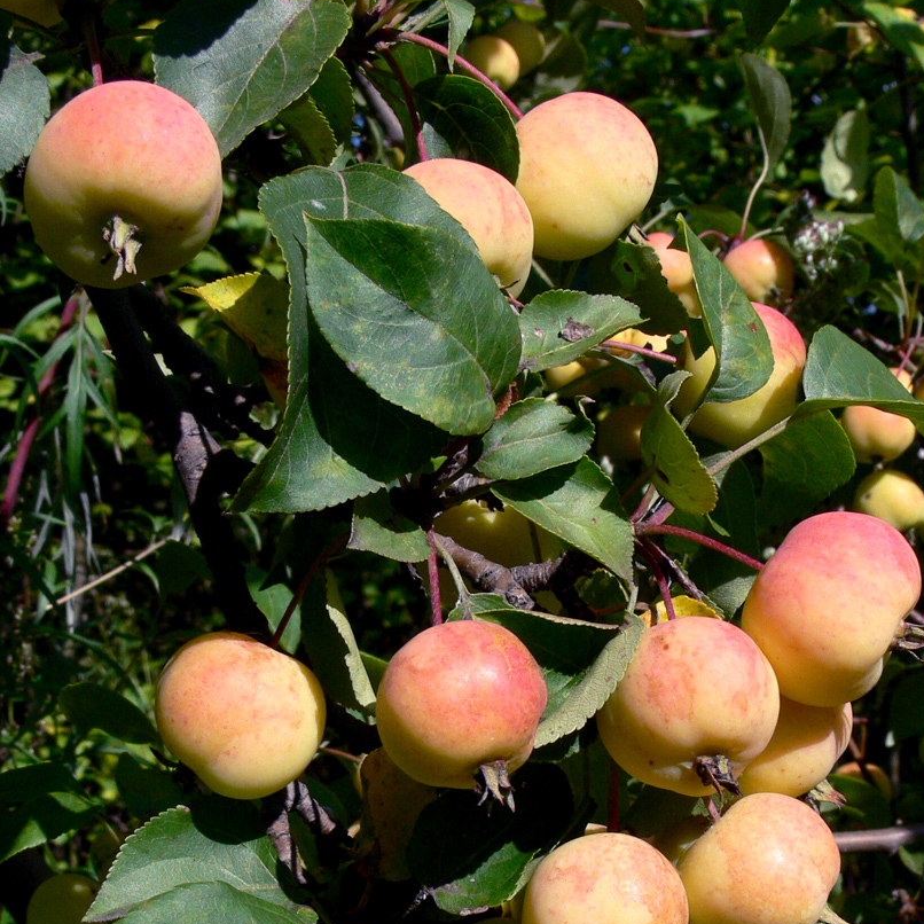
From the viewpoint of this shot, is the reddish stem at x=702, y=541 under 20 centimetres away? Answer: Nope
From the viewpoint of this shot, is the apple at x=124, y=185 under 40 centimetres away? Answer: Yep
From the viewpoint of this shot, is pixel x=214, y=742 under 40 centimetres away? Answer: Yep
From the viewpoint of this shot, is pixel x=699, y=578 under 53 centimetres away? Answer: Yep
